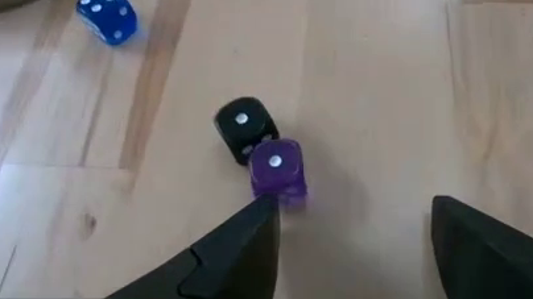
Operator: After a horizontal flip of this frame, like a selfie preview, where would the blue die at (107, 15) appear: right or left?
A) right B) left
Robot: A
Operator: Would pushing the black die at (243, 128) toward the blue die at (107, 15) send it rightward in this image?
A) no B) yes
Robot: A
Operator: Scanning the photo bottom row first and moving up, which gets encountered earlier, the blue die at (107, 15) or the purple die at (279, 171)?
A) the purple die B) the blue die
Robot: A
